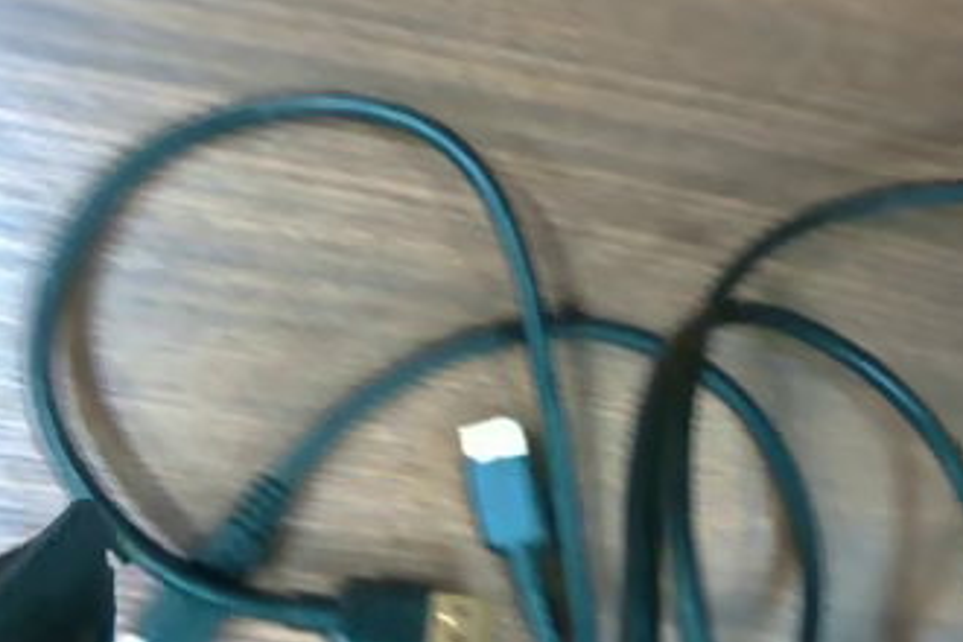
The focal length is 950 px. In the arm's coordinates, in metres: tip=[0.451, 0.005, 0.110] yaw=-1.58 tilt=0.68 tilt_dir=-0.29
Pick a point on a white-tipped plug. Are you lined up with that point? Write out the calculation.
White-tipped plug: at (497, 450)
Spot straight below the gripper: (456, 503)
Offset right in the picture ≈ 0.008 m
Offset up in the picture ≈ 0.012 m
Picture right, in the arm's axes = (cos(yaw), sin(yaw)) = (cos(-1.58), sin(-1.58)) = (-0.009, -1.000)
Picture up, in the arm's axes = (-sin(yaw), cos(yaw)) = (1.000, -0.009)
Move = offset right × picture right + offset up × picture up = 0.008 × (-0.009, -1.000) + 0.012 × (1.000, -0.009) = (0.012, -0.008) m
Goal = tip + move = (0.451, 0.005) + (0.012, -0.008) = (0.463, -0.003) m
Length of the move = √(0.012² + (-0.008)²) = 0.014 m
Lined up (within 0.02 m)? 0.014 < 0.02, so yes
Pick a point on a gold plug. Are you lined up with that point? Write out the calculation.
Gold plug: at (415, 625)
Spot straight below the gripper: (456, 503)
Offset right in the picture ≈ -0.009 m
Offset up in the picture ≈ -0.023 m
Picture right, in the arm's axes = (cos(yaw), sin(yaw)) = (cos(-1.58), sin(-1.58)) = (-0.009, -1.000)
Picture up, in the arm's axes = (-sin(yaw), cos(yaw)) = (1.000, -0.009)
Move = offset right × picture right + offset up × picture up = -0.009 × (-0.009, -1.000) + (-0.023) × (1.000, -0.009) = (-0.023, 0.009) m
Goal = tip + move = (0.451, 0.005) + (-0.023, 0.009) = (0.428, 0.014) m
Length of the move = √((-0.023)² + 0.009²) = 0.025 m
Lined up (within 0.02 m)? 0.025 ≥ 0.02, so no
